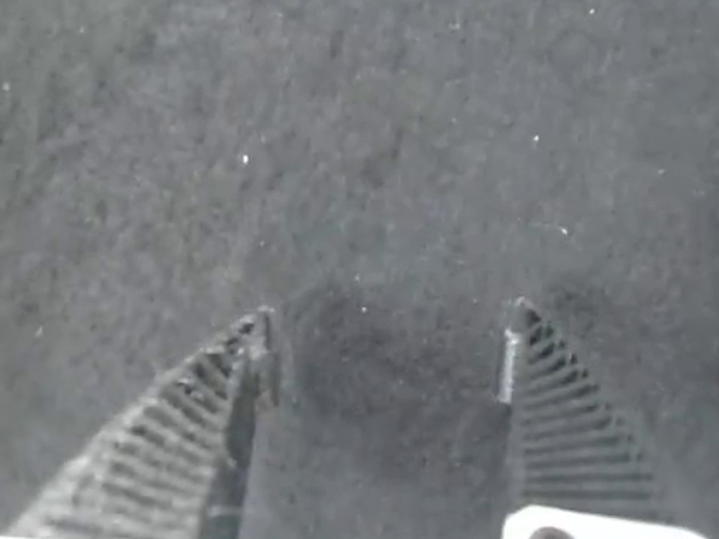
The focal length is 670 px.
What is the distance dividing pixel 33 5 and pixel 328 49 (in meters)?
0.058

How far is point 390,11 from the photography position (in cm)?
13.2

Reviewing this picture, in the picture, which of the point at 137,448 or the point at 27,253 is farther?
the point at 27,253

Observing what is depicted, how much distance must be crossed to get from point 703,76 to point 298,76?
80 mm

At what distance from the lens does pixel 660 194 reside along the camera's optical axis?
13.6cm

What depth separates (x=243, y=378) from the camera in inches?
4.22

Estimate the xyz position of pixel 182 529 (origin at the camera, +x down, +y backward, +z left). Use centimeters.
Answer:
(3.1, -8.1, 2.1)

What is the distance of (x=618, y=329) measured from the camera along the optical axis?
0.449 ft

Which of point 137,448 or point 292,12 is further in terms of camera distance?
point 292,12

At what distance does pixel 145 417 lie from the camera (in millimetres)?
96

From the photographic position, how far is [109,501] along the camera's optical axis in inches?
3.30

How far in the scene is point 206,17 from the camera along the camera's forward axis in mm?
130

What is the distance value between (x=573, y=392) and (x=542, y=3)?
0.077 metres

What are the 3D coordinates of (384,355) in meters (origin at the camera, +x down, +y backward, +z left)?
(0.017, -0.136, -0.005)

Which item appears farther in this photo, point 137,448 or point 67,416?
point 67,416

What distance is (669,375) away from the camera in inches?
5.41

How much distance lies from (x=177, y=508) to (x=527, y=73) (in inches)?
3.98

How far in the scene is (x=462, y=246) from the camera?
0.135 m

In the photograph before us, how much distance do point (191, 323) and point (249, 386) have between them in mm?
30

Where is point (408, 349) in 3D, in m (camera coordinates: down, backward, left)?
(0.016, -0.136, -0.010)

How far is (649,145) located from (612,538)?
85 mm
